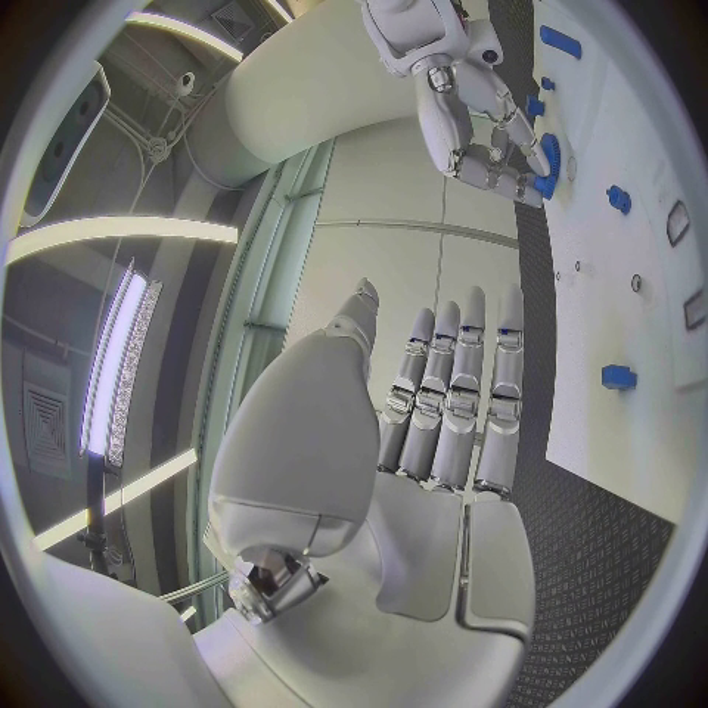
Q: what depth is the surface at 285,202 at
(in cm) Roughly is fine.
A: approximately 165 cm
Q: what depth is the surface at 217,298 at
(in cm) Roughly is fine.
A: approximately 131 cm
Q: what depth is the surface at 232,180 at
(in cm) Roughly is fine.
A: approximately 126 cm
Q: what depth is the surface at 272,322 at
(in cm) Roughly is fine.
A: approximately 164 cm
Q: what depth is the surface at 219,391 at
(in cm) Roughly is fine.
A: approximately 149 cm
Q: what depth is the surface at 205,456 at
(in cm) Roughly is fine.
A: approximately 141 cm
